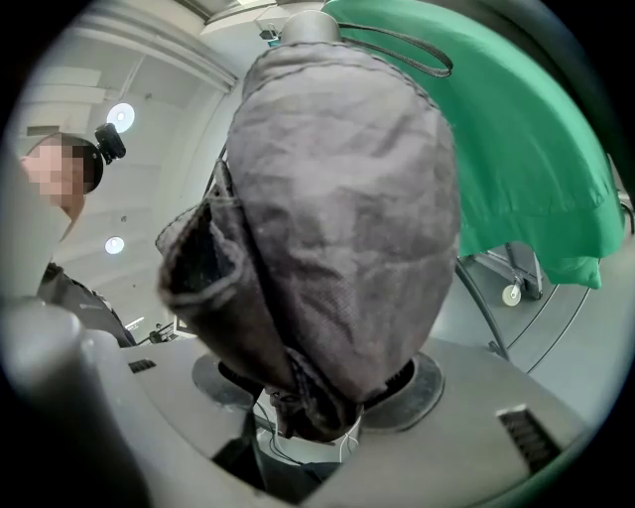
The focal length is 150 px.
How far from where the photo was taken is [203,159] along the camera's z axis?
8.195ft

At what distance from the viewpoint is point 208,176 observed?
2504mm

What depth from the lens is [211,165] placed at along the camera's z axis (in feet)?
7.991

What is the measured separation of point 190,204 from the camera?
2830mm

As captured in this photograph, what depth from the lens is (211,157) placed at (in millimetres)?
2408

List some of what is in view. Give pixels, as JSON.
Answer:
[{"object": "dark fabric", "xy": [337, 218]}]
